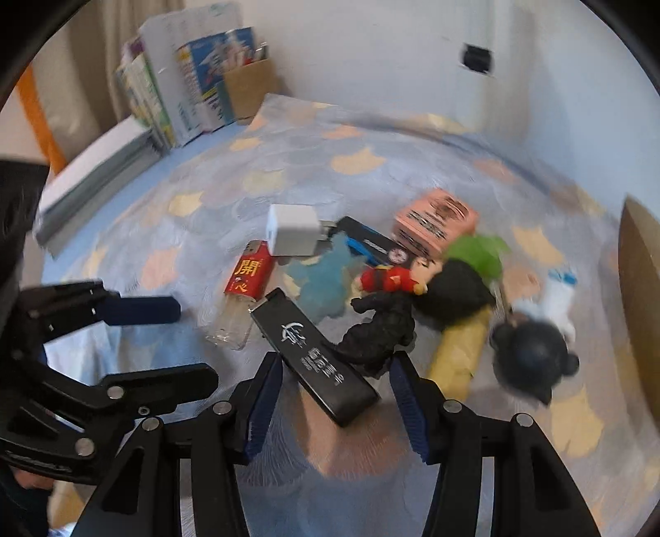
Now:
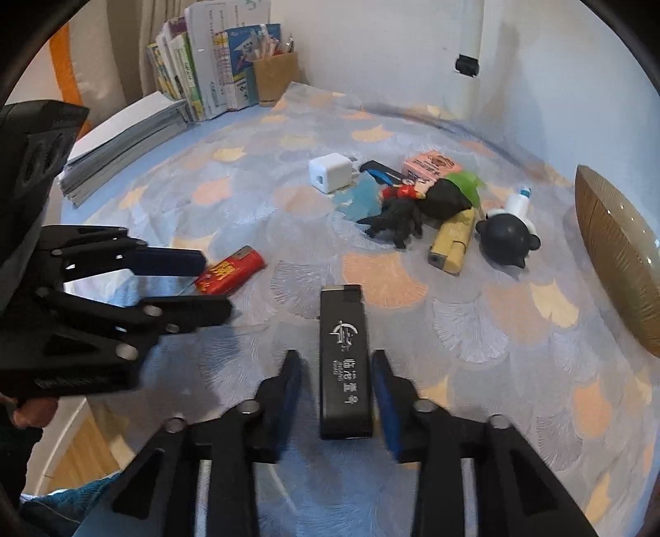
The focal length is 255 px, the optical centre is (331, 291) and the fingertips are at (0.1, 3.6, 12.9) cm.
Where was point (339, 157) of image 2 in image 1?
[301, 213]
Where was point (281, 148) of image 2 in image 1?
[241, 195]
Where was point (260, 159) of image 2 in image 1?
[213, 216]
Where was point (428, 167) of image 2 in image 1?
[431, 223]
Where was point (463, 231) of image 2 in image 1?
[474, 345]
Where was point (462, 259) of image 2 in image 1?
[466, 391]
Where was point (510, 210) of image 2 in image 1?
[546, 309]
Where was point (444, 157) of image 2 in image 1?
[453, 199]
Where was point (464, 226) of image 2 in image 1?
[475, 332]
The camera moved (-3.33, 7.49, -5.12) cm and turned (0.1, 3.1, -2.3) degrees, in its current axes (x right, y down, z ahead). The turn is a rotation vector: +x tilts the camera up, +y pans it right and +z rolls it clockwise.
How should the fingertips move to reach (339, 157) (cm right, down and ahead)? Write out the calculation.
In image 1: (301, 213)
Lens distortion: too large to triangulate
Depth ≈ 19.9 cm
Right of the camera ≈ 0.6 cm
Down from the camera ≈ -11.6 cm
From the fingertips = (right, down, depth) − fingertips = (0.6, -11.6, 19.9) − (0.1, 3.6, 12.9) = (0.5, -15.2, 7.0) cm
Between the fingers? no
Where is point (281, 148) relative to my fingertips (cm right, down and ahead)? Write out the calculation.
In image 1: (241, 195)
Lens distortion: noticeable, but triangulation still works here
Corrected for the turn = (241, 195) rotated by (-0.1, -3.1, 2.3) degrees = (229, 190)
Parallax in x = 229 − 281 = -52 px
Pixels from centre = 229 − 331 = -102 px
Depth = (focal length × move right − pixels from centre × move ahead) / parallax = (255 × (-3.33) − (-102) × (-5.12)) / (-52) = (-849.15 − 522.24) / (-52) = -1371.39 / (-52) = 26.4 cm
Right of the camera ≈ -6.0 cm
Down from the camera ≈ -16.9 cm
From the fingertips = (right, down, depth) − fingertips = (-6.0, -16.9, 26.4) − (0.1, 3.6, 12.9) = (-6.1, -20.5, 13.5) cm
Between the fingers? no
